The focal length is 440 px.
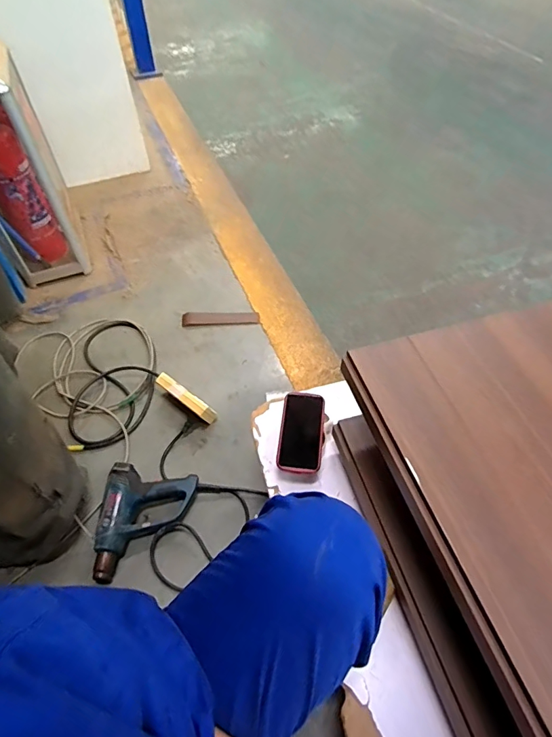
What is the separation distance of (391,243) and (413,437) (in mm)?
1114

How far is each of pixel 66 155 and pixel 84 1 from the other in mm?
506

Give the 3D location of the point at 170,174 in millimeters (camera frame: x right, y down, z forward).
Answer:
(-447, -820, 1857)

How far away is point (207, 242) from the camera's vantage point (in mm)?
1557

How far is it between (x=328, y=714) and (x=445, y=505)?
1.545 feet

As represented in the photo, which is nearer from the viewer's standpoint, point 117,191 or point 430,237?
point 430,237

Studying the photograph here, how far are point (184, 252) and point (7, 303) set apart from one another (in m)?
0.573

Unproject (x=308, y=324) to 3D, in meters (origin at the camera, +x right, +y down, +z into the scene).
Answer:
(0.097, -0.131, 1.314)

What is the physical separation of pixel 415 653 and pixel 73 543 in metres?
0.726

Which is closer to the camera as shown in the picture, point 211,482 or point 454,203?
point 211,482

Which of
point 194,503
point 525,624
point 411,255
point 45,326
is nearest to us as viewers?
point 525,624

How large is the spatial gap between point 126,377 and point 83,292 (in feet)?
1.427

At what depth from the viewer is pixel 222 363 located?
4.046ft

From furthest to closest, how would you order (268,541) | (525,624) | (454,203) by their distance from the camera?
(454,203), (525,624), (268,541)

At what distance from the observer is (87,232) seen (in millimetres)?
1600

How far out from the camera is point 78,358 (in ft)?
4.165

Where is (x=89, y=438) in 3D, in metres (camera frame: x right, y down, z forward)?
(-0.472, 0.176, 1.107)

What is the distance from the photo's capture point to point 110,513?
0.927 meters

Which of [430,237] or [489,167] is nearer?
[430,237]

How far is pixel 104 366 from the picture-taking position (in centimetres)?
123.1

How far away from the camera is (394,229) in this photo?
1.617m

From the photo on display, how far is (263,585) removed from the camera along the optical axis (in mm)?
342

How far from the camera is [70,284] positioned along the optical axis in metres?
1.466
